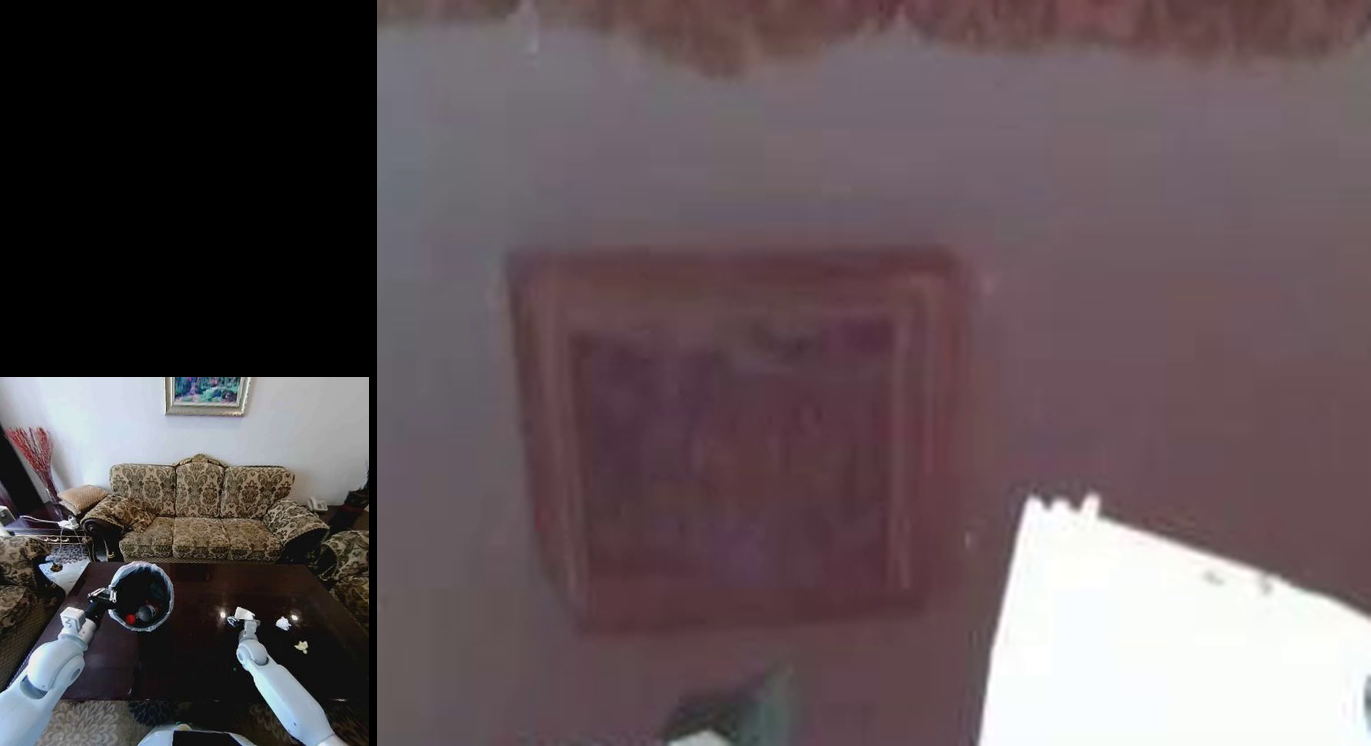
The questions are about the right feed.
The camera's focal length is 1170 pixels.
So how far away from us is the white paper scrap at pixel (1182,679) in this picture, in centimeters? Return JSON.
=> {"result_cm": 30.1}
I need to know: is the spot at (576,421) nearer the camera than the spot at (508,614) is? Return JSON.
=> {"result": false}
What's the z-distance of the spot at (479,640) from the camera, in centimeters? Return JSON.
=> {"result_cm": 30.9}
is the spot at (1038,141) more distant from the lens than the spot at (558,338)
Return JSON.
=> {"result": true}
From the viewpoint of this shot, is the spot at (1272,299) under 97 cm away? Return JSON.
=> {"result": true}
